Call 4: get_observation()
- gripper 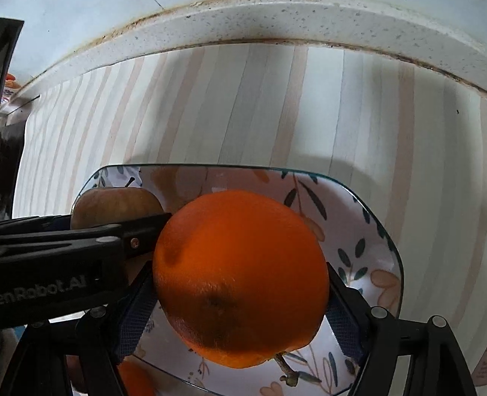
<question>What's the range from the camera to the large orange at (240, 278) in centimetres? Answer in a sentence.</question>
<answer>The camera sees the large orange at (240, 278) at a depth of 7.7 cm.</answer>
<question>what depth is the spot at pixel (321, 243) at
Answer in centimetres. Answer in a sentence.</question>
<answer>Relative to the camera, the spot at pixel (321, 243) sits at a depth of 13.2 cm.</answer>
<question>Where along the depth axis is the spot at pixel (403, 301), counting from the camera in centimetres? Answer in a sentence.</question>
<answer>The depth of the spot at pixel (403, 301) is 11.7 cm.</answer>
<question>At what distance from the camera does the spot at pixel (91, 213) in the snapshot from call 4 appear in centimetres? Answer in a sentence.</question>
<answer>The camera's distance to the spot at pixel (91, 213) in the snapshot from call 4 comes out to 11.5 cm.</answer>
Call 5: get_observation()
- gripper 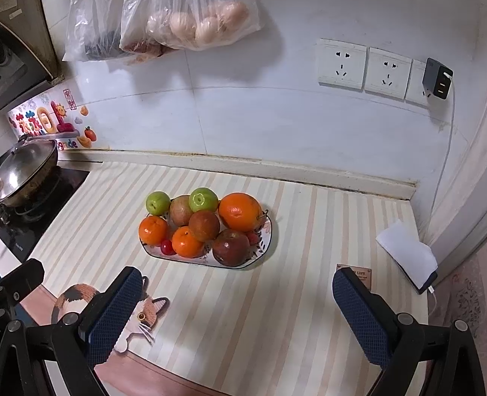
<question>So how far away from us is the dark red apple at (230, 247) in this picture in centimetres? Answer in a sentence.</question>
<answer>The photo places the dark red apple at (230, 247) at a depth of 38.5 cm.</answer>
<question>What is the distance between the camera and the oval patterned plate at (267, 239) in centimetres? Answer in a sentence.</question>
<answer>From where the picture was taken, the oval patterned plate at (267, 239) is about 43.3 cm away.</answer>
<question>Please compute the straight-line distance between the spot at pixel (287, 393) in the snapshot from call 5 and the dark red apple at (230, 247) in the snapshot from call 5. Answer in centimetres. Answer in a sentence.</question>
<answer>As the crow flies, the spot at pixel (287, 393) in the snapshot from call 5 to the dark red apple at (230, 247) in the snapshot from call 5 is 26.5 cm.</answer>
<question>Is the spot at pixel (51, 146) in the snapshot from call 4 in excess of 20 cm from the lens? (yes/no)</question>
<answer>yes</answer>
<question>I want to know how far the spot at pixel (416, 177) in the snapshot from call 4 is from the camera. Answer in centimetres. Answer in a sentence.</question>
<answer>The z-distance from the camera to the spot at pixel (416, 177) in the snapshot from call 4 is 12.2 cm.</answer>
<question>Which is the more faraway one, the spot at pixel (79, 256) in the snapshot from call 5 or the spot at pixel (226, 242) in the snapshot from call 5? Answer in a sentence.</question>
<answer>As for the spot at pixel (79, 256) in the snapshot from call 5 and the spot at pixel (226, 242) in the snapshot from call 5, the farther away is the spot at pixel (79, 256) in the snapshot from call 5.</answer>
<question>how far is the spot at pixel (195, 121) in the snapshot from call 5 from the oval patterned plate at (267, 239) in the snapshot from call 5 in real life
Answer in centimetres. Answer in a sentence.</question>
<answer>The distance separating the oval patterned plate at (267, 239) in the snapshot from call 5 and the spot at pixel (195, 121) in the snapshot from call 5 is roughly 32.5 cm.</answer>
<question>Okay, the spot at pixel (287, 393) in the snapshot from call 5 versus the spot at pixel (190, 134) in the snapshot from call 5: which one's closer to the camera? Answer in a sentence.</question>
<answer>Looking at the spot at pixel (287, 393) in the snapshot from call 5 and the spot at pixel (190, 134) in the snapshot from call 5, what sits nearer the lens is the spot at pixel (287, 393) in the snapshot from call 5.</answer>
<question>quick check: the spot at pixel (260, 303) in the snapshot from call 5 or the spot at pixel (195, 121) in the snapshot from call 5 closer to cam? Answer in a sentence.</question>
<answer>Of the spot at pixel (260, 303) in the snapshot from call 5 and the spot at pixel (195, 121) in the snapshot from call 5, nearest the camera position is the spot at pixel (260, 303) in the snapshot from call 5.</answer>
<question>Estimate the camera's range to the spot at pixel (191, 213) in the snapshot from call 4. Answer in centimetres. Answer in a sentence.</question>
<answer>The spot at pixel (191, 213) in the snapshot from call 4 is at a depth of 9.6 cm.</answer>
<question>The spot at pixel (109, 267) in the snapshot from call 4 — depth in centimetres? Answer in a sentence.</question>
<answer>The photo places the spot at pixel (109, 267) in the snapshot from call 4 at a depth of 6.6 cm.</answer>
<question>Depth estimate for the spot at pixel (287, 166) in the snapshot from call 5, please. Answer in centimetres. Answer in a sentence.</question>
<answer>The spot at pixel (287, 166) in the snapshot from call 5 lies at roughly 55.0 cm from the camera.</answer>
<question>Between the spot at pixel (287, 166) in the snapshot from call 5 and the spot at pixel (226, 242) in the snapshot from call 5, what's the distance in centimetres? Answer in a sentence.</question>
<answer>Measured point to point, the spot at pixel (287, 166) in the snapshot from call 5 and the spot at pixel (226, 242) in the snapshot from call 5 are 25.8 cm apart.</answer>
